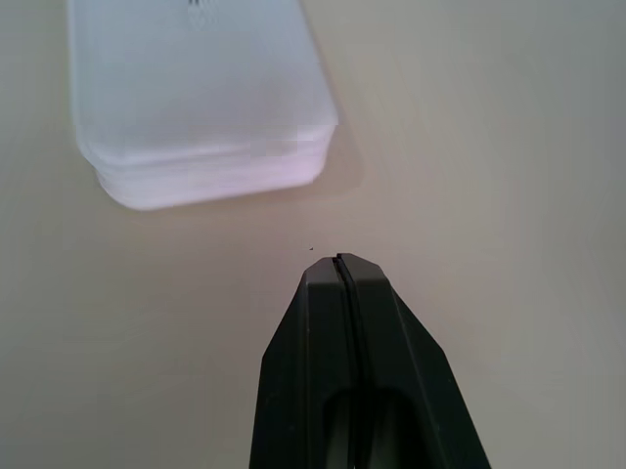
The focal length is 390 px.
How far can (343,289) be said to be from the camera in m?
0.072

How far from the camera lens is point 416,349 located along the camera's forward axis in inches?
2.48

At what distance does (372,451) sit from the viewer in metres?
0.062

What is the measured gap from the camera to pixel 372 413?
0.194 feet

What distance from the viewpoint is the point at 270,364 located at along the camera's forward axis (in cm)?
6.3

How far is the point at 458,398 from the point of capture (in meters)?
0.058

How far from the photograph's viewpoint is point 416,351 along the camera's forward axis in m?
0.062

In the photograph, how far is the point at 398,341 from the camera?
0.205 ft

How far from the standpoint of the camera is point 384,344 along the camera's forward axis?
0.201 ft
